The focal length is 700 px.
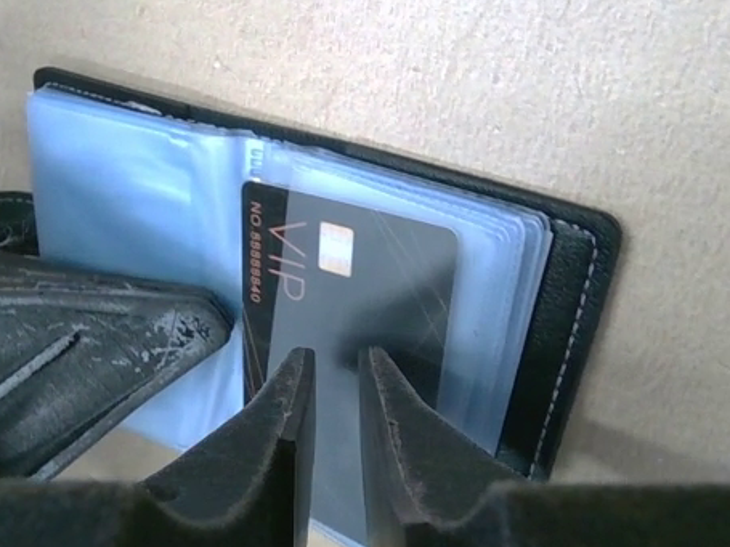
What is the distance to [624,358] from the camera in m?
0.130

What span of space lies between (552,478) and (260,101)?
10.4 centimetres

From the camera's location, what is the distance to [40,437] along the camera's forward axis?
6.58 inches

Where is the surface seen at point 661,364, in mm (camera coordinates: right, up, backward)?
(54, -17, -127)

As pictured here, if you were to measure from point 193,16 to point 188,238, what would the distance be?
2.03 inches

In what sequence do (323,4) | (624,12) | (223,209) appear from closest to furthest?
(624,12) → (323,4) → (223,209)

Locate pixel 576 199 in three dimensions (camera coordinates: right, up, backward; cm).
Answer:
(3.8, 1.3, -12.6)

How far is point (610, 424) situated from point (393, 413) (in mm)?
55

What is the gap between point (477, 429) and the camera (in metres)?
0.145

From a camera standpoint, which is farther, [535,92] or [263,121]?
[263,121]

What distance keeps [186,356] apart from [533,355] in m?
0.083

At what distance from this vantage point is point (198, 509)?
2.67 inches

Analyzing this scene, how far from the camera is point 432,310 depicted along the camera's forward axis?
0.464 feet

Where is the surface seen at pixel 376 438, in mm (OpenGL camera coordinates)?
(2, -24, -99)

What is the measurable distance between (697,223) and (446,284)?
0.046 metres

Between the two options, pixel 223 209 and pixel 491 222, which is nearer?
pixel 491 222

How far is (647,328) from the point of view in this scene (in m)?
0.126

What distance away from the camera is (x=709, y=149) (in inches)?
4.42

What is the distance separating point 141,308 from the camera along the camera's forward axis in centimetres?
16.2

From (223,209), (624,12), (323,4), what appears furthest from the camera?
(223,209)

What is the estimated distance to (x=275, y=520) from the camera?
2.70 inches

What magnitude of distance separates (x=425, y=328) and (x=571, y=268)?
0.032 metres

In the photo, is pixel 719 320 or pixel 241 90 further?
pixel 241 90
